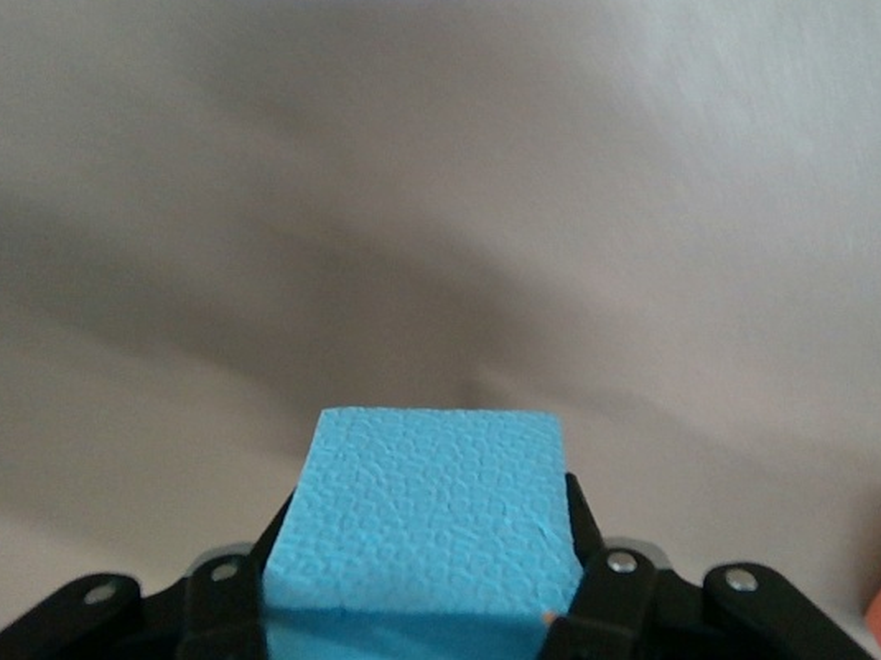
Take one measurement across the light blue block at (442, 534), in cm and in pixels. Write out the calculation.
Real size ≈ 5.6 cm
Edge pixels: (280, 534), (570, 534)
Apparent size = 570 − 280 = 290 px
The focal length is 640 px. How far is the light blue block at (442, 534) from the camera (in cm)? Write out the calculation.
Distance from the camera = focal length × real size ÷ apparent size = 640 × 5.6 ÷ 290 = 12.4 cm
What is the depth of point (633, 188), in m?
0.179
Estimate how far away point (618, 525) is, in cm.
22.3
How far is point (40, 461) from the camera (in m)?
0.231
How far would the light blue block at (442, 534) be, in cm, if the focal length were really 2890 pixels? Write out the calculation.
Distance from the camera = focal length × real size ÷ apparent size = 2890 × 5.6 ÷ 290 = 55.8 cm
